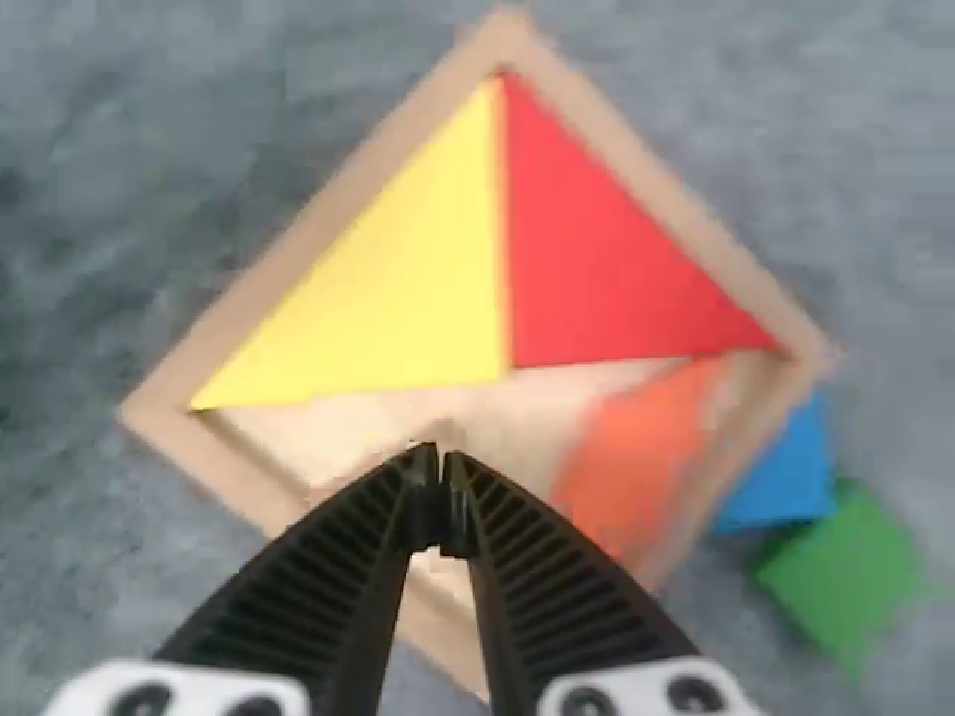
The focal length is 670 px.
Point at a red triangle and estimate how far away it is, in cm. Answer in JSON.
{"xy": [605, 290], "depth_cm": 15.5}
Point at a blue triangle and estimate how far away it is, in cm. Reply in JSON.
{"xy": [787, 488], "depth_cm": 16.8}
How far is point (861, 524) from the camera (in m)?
0.17
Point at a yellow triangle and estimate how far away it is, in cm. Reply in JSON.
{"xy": [396, 309], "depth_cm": 14.8}
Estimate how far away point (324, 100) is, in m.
0.15
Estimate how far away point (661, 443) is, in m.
0.16
